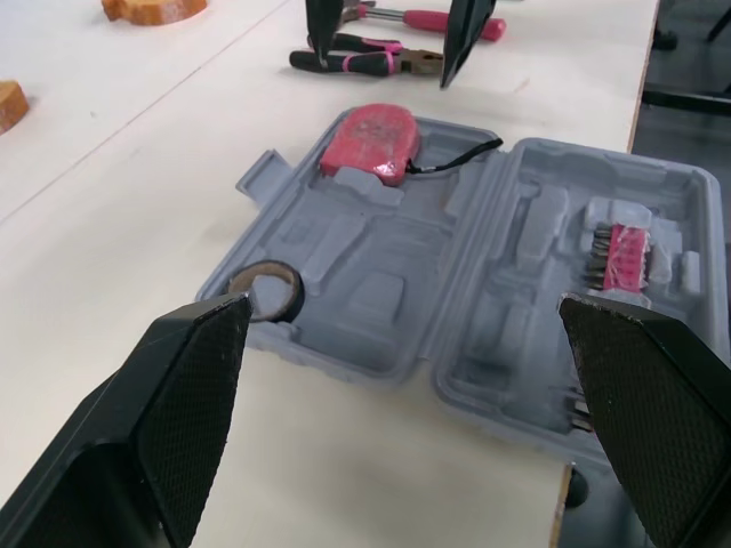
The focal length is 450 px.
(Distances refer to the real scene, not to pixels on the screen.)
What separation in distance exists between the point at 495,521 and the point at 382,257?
143mm

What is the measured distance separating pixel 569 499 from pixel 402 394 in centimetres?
8.1

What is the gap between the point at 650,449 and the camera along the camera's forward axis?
70 mm

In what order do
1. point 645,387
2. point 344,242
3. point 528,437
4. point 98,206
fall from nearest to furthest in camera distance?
point 645,387 < point 528,437 < point 344,242 < point 98,206

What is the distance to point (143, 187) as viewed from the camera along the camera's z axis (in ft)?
1.083

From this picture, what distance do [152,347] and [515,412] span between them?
16.9cm

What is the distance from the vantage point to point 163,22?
502mm

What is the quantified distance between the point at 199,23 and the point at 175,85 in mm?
138

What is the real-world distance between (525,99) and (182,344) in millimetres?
365

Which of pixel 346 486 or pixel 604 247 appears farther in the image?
pixel 604 247

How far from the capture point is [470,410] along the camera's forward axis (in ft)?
0.614

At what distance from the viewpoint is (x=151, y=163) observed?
0.348m

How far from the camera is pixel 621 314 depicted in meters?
0.081

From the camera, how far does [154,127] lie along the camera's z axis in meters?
0.382

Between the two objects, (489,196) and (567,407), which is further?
(489,196)

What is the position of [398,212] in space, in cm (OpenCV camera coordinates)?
(1.8, -3.6, 28.1)

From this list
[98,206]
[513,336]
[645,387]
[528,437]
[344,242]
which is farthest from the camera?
[98,206]

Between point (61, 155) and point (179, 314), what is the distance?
378 millimetres

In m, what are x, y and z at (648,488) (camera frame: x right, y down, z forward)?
(0.044, 0.035, 0.071)

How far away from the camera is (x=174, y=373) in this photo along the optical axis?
0.211ft

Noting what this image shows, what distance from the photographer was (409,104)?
1.220 ft

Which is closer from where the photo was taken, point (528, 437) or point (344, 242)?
point (528, 437)

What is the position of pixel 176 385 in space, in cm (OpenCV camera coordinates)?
(-2.8, 1.7, 6.5)
